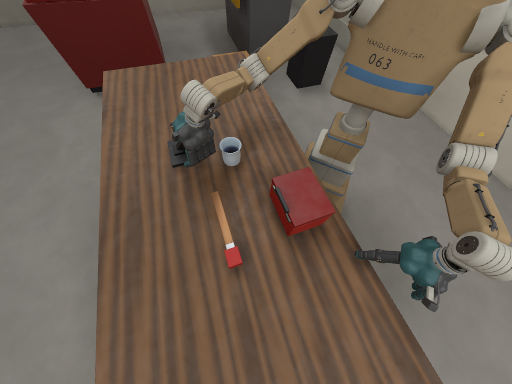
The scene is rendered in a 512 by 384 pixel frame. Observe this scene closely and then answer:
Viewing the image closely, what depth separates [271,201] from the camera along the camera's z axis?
0.730 m

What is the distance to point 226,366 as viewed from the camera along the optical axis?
1.621 feet

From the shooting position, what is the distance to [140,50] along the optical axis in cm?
200.0

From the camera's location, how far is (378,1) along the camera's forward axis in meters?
0.538

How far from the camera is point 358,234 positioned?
5.043 ft

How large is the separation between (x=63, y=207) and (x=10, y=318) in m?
0.753

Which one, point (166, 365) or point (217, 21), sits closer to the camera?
point (166, 365)

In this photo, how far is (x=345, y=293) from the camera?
0.589 meters

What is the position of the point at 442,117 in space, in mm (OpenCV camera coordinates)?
(2144, -856, 2164)

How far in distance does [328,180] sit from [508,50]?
78.1cm

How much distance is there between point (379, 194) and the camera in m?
1.729

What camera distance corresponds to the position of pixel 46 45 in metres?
2.644

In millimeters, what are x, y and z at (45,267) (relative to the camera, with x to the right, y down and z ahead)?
(-1472, 528, 1317)

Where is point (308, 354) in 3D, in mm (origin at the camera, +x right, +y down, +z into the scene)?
(143, 443, 514)

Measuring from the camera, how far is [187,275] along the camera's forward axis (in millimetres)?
593

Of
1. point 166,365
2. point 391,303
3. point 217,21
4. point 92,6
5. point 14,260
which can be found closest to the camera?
point 166,365

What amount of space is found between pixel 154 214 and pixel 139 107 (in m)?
0.612

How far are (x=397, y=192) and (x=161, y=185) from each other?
1964 mm

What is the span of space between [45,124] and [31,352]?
2.033 m

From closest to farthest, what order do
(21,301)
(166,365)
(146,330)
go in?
(166,365) < (146,330) < (21,301)

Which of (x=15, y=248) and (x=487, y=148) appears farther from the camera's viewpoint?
(x=15, y=248)

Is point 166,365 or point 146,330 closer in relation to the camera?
point 166,365

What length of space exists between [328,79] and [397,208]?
6.312 feet
